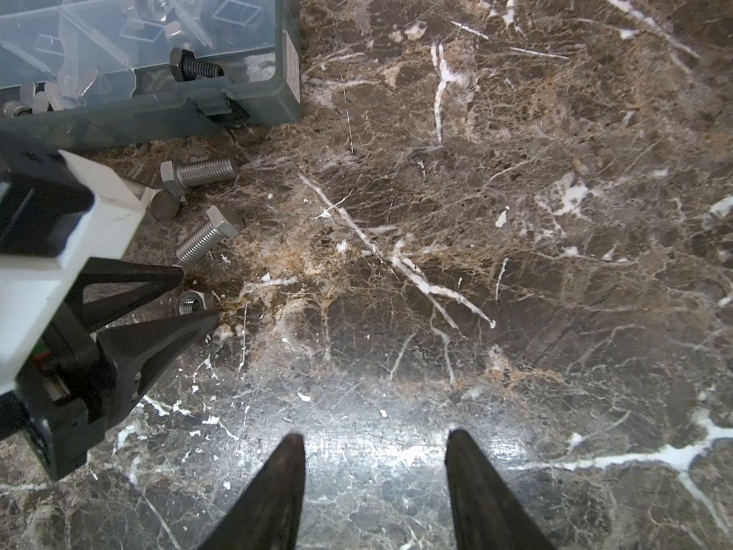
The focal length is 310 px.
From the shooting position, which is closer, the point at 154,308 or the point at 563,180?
the point at 563,180

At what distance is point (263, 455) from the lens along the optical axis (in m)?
0.23

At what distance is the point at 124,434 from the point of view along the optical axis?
0.802 ft

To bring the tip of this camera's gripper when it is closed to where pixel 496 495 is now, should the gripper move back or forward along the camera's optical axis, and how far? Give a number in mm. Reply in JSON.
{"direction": "back", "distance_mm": 28}

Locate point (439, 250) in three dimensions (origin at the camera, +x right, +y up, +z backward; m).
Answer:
(0.051, 0.016, -0.216)

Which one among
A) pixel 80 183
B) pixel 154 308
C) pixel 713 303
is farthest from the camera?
pixel 154 308

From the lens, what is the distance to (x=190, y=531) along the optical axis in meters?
0.23

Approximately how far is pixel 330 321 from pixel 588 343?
6.77 inches

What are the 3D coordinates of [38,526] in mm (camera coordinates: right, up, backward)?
(-257, -184, -251)

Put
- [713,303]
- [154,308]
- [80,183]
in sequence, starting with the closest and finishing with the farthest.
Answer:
[80,183], [713,303], [154,308]

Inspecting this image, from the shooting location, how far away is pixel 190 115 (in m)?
0.22

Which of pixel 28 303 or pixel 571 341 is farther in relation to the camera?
pixel 571 341

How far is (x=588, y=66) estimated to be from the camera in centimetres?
20.8

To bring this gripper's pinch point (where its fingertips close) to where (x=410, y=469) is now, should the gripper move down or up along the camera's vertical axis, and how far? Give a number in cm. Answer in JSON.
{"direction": "down", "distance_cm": 7.2}

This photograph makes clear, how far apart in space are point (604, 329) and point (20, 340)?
0.30 metres

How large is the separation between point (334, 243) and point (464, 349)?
4.54 inches

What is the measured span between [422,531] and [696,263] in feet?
0.78

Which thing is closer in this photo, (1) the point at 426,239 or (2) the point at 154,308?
(1) the point at 426,239

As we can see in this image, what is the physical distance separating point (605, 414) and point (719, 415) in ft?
0.21

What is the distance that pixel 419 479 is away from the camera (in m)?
0.21

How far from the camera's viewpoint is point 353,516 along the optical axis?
21.2cm

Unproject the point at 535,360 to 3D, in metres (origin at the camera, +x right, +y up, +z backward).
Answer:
(0.111, -0.052, -0.200)

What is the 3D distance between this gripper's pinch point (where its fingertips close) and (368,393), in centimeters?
12.4

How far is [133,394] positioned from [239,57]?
0.24 meters

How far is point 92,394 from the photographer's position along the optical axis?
0.523ft

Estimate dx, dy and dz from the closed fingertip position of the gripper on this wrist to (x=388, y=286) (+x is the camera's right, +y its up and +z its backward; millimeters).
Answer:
(12, 42, -124)

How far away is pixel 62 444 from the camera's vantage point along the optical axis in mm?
146
